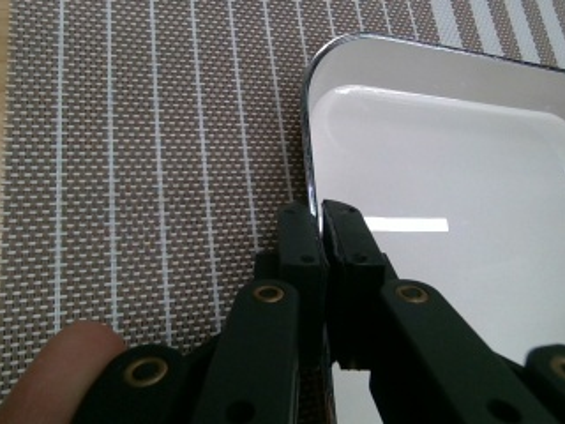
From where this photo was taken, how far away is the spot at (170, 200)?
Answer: 10.7 cm.
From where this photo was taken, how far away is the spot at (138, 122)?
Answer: 10.9 cm.
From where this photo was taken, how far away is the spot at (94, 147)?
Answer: 10.4 cm.
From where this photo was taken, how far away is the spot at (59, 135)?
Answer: 10.2 cm.
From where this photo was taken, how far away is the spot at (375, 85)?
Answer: 12.8 cm.
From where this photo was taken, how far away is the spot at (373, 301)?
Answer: 7.2 cm.
